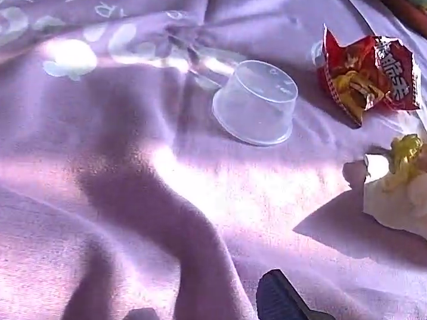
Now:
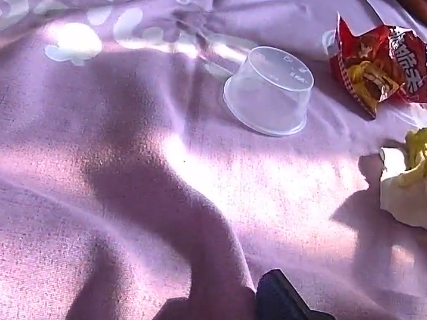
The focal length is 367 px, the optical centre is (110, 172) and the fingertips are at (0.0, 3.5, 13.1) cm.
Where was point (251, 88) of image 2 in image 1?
[239, 100]
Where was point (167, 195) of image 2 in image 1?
[156, 201]
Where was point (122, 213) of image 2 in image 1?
[115, 218]
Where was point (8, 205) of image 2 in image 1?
[10, 211]
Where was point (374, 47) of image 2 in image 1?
[360, 57]
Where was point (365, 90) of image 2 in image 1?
[351, 100]
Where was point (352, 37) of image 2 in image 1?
[339, 48]
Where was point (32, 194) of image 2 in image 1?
[32, 201]
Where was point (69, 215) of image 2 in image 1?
[66, 220]
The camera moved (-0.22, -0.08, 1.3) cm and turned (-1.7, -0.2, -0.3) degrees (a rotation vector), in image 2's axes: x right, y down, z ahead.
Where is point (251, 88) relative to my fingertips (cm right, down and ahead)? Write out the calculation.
Same point in image 1: (239, 100)
Lens distortion: too large to triangulate
Estimated depth ≈ 19.6 cm
Right of the camera ≈ 8.1 cm
Down from the camera ≈ -4.8 cm
From the fingertips = (right, down, depth) − fingertips = (8.1, -4.8, 19.6) − (0.0, 3.5, 13.1) = (8.1, -8.3, 6.5) cm
Is that point where the fingertips would close? no
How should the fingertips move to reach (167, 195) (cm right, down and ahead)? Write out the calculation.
Same point in image 1: (156, 201)
Lens distortion: small
With the camera's turn undone = (156, 201) rotated by (1.7, 0.2, 0.3) degrees = (157, 190)
Disparity in x = 157 − 167 = -10 px
Pixels from centre = 157 − 110 = 47 px
Depth = (focal length × move right − pixels from centre × move ahead) / disparity = (367 × (-0.22) − 47 × 1.3) / (-10) = (-80.74 − 61.1) / (-10) = -141.84 / (-10) = 14.2 cm
Right of the camera = (x − centre x) × depth / focal length = (167 − 110) × 14.2 / 367 = 2.2 cm
Down from the camera = (y − centre y) × depth / focal length = (195 − 172) × 14.2 / 367 = 0.9 cm
From the fingertips = (right, down, depth) − fingertips = (2.2, 0.9, 14.2) − (0.0, 3.5, 13.1) = (2.2, -2.6, 1.1) cm
Is that point where the fingertips would close? no
